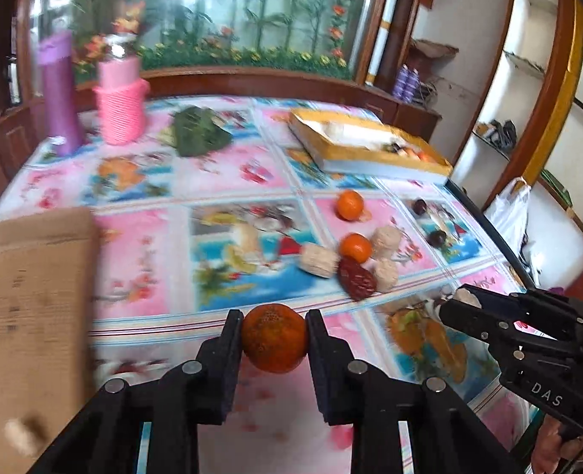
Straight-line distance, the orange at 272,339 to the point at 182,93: 126.6 cm.
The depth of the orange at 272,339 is 10.1 cm.
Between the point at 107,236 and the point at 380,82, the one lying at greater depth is the point at 380,82.
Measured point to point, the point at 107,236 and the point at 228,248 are 12.8 cm apart.
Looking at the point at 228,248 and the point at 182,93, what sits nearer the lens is the point at 228,248.
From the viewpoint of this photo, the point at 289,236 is 26.4 cm away.
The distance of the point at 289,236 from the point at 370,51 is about 146.2 cm.
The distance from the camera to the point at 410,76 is 119.8 cm.
